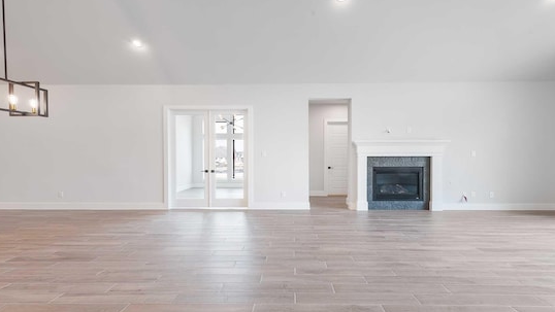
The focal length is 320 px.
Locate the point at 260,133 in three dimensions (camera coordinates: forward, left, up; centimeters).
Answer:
(739, 38, 52)

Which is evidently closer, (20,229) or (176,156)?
(20,229)

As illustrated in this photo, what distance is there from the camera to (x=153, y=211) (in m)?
7.13

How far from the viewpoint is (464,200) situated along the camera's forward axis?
282 inches

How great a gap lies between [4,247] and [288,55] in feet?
18.0

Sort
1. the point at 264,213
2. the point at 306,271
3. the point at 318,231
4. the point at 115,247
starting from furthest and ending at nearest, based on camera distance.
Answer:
1. the point at 264,213
2. the point at 318,231
3. the point at 115,247
4. the point at 306,271

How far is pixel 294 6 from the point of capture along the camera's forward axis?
5.48m

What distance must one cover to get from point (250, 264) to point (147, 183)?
475 cm

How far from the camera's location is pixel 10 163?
746cm

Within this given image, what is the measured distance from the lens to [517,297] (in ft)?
8.75

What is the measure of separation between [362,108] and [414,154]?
1566 mm

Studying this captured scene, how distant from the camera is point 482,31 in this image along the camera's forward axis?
231 inches

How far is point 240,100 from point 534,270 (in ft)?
19.7

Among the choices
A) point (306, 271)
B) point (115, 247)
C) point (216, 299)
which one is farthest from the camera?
point (115, 247)

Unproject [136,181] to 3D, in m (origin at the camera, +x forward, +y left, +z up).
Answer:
(7.43, 3.23, -0.60)

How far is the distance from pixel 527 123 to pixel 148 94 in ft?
28.6

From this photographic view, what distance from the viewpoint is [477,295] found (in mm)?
2712

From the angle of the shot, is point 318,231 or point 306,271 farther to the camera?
point 318,231

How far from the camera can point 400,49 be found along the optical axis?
20.7 feet

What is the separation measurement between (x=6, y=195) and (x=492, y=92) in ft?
37.2

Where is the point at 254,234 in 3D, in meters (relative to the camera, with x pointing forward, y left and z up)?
(4.95, 0.35, -1.22)

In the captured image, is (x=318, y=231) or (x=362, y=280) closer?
(x=362, y=280)

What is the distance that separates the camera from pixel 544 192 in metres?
7.09
